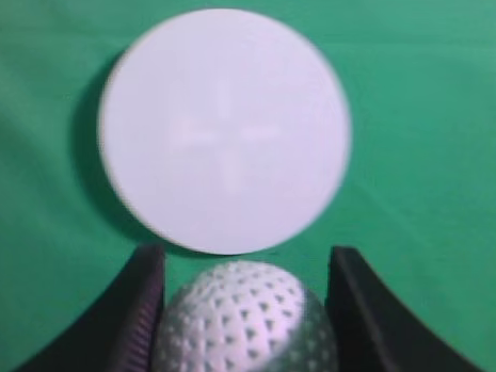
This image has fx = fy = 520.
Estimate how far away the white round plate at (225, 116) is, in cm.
25.5
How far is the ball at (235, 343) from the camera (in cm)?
10.2
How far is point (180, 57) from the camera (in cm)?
25.3
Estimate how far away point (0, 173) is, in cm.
27.6
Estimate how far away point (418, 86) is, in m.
0.258
